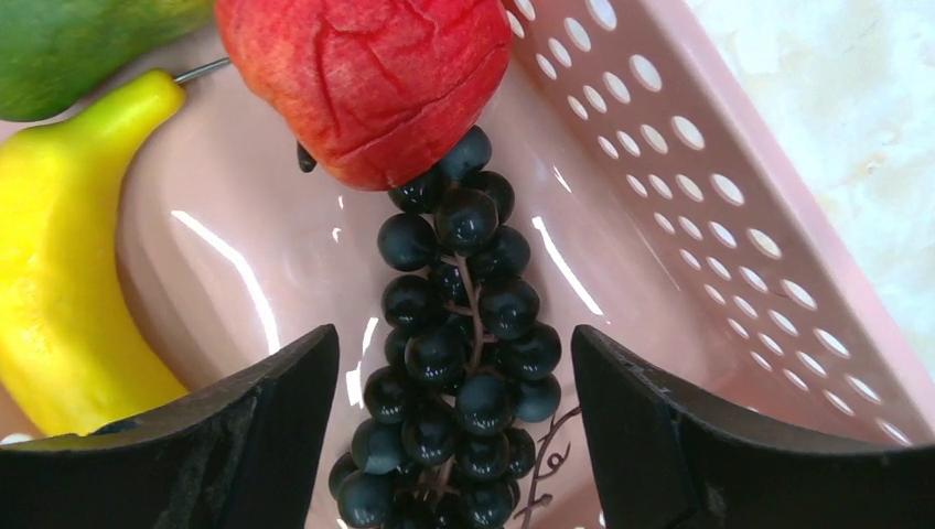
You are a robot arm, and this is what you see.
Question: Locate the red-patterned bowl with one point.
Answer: There isn't a red-patterned bowl in this view.

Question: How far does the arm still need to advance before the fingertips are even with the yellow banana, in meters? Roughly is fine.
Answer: About 0.01 m, forward only.

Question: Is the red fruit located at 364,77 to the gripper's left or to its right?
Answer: Hmm, left.

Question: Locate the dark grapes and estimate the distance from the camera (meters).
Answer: 458,331, 0.15 m

